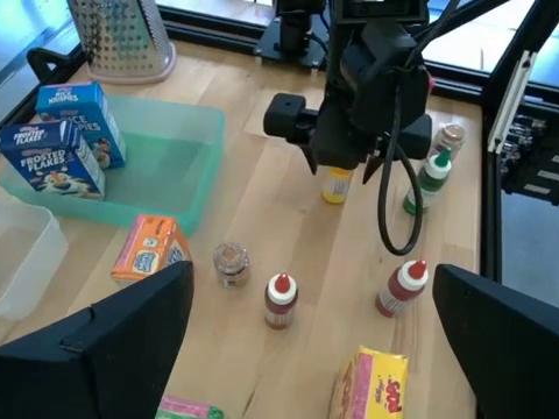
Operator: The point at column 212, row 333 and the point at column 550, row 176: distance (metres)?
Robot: 0.686 meters
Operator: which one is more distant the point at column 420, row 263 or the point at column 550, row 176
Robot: The point at column 550, row 176
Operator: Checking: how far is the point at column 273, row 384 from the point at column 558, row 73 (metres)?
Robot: 2.470 meters
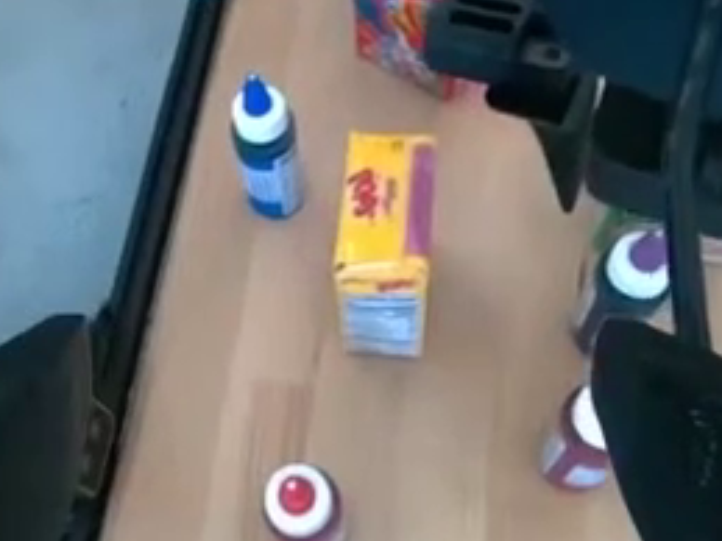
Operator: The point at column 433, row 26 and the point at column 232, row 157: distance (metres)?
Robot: 0.268 meters
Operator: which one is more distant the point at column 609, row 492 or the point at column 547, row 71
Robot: The point at column 609, row 492
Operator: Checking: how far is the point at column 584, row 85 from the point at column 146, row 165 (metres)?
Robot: 0.316 meters
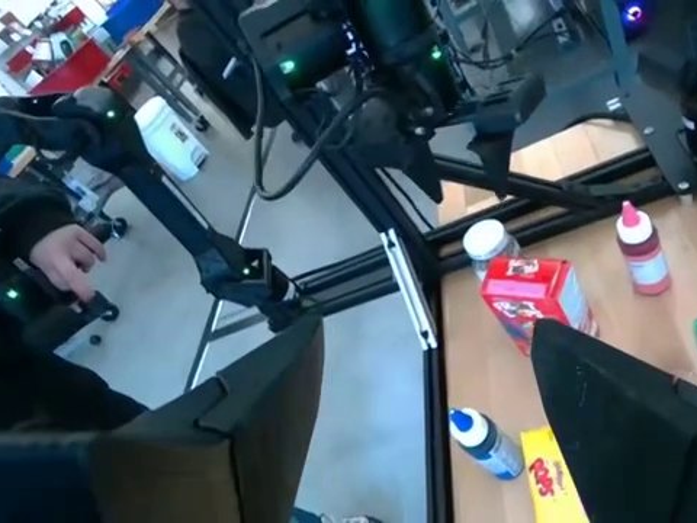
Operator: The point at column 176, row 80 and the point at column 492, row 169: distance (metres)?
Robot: 5.021 meters
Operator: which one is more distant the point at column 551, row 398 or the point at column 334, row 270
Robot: The point at column 334, row 270
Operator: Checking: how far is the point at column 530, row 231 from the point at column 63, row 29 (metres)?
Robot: 4.929 meters
